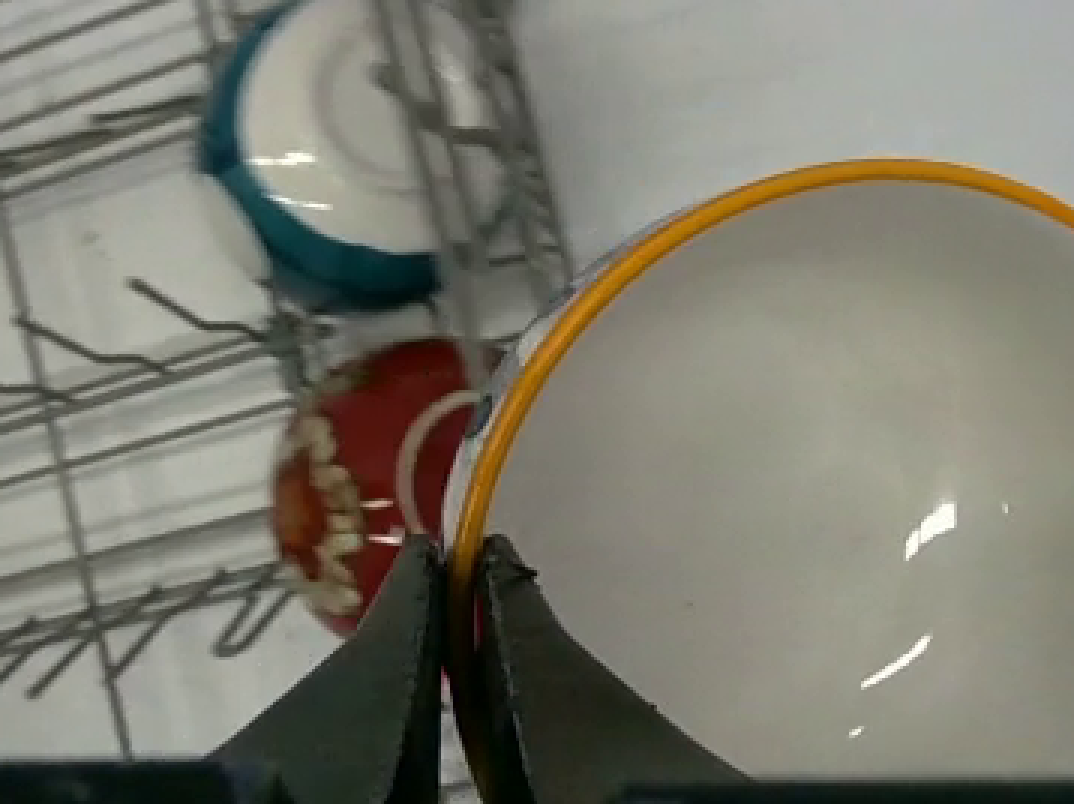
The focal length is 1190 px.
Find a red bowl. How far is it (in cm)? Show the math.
Position in the image: (355, 484)
Edge pixels: (324, 621), (396, 346)
Size in the image = sqrt((396 - 324)^2 + (621 - 346)^2) = 284 px
Actual size ≈ 9.1 cm
Distance from the camera = focal length * actual size / size in the image = 1190 * 9.1 / 284 = 38.1 cm
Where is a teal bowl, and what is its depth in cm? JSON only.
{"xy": [319, 154], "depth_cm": 36.1}
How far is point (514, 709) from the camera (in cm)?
9.1
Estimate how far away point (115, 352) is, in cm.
51.4
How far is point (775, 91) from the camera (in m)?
0.464
